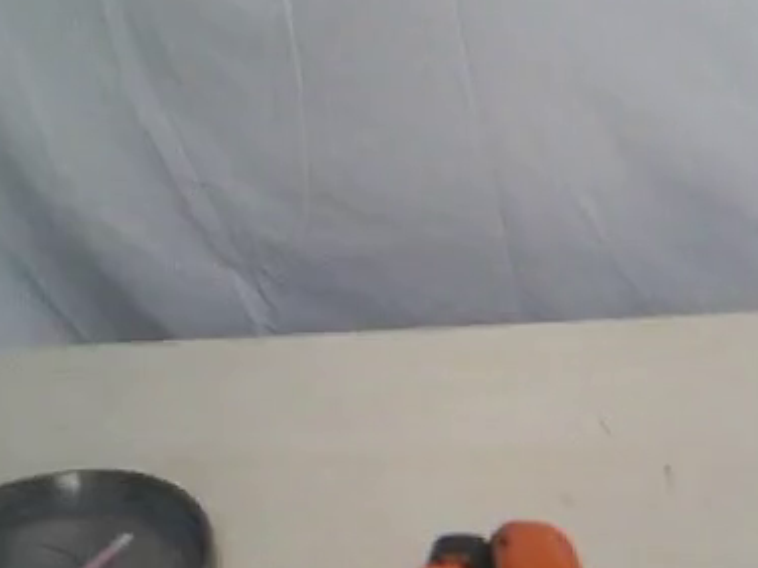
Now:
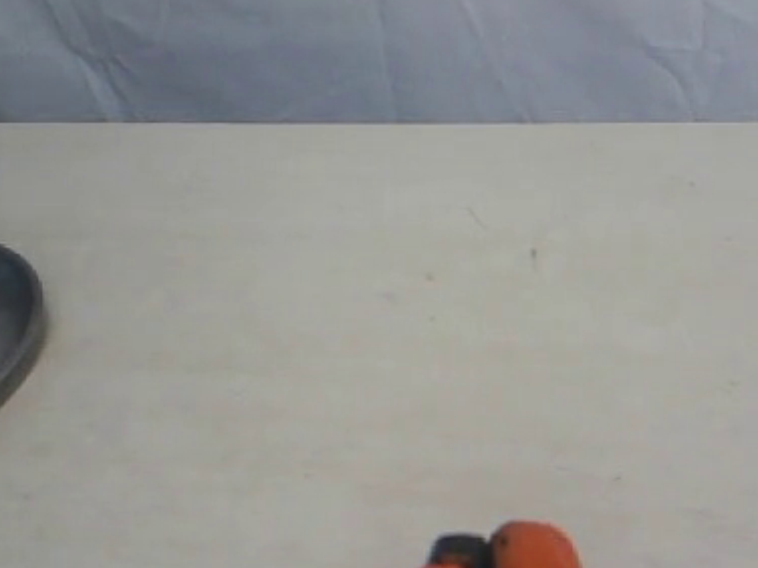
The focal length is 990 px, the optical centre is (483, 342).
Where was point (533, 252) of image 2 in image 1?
[668, 470]
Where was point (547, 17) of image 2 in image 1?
[660, 207]
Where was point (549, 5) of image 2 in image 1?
[662, 196]
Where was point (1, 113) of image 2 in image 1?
[160, 322]
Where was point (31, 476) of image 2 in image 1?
out of view
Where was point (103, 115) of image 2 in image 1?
[254, 328]
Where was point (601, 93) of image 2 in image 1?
[720, 271]
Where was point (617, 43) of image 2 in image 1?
[732, 225]
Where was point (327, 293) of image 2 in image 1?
[471, 522]
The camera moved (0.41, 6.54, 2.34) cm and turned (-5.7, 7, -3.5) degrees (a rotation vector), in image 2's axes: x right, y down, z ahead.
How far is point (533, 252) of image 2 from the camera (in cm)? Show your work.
Match in image 1: (668, 470)
Lens distortion: small
With the camera's turn undone = (668, 470) rotated by (5.7, -7, 3.5) degrees = (539, 377)
Shift in y = 377 - 252 = 125 px
Pixels from centre = 377 - 342 = 35 px
Depth = (focal length * move down - pixels from centre * move ahead) / shift = (990 * 6.54 - 35 * 2.34) / 125 = (6474.6 - 81.9) / 125 = 6392.7 / 125 = 51.1 cm
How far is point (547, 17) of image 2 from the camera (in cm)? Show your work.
Match in image 1: (660, 207)
Lens distortion: small
With the camera's turn undone = (660, 207) rotated by (5.7, -7, 3.5) degrees = (550, 115)
Shift in y = 115 - 17 = 98 px
Pixels from centre = 115 - 342 = -227 px
Depth = (focal length * move down - pixels from centre * move ahead) / shift = (990 * 6.54 - (-227) * 2.34) / 98 = (6474.6 - (-531.18)) / 98 = 7005.78 / 98 = 71.5 cm
